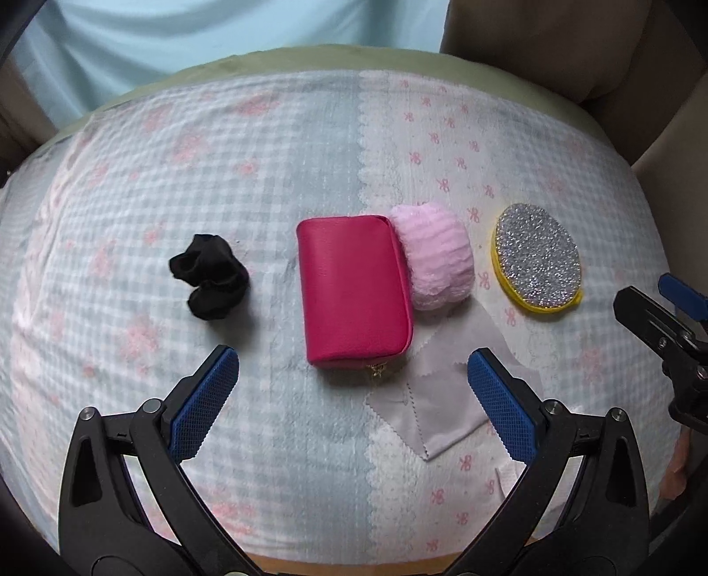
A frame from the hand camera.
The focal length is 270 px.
Prompt: Which of the point at [522, 210] and the point at [297, 336] is at the front, depth-wise?
A. the point at [522, 210]
B. the point at [297, 336]
Response: B.

Prompt: What's the range from the camera to the point at [570, 188]?
A. 0.595 m
B. 0.251 m
C. 0.386 m
Response: B.

Prompt: Compute the depth difference, the point at [239, 313] minus the point at [214, 240].
A. 0.111 m
B. 0.026 m
C. 0.042 m
D. 0.068 m
Response: B.

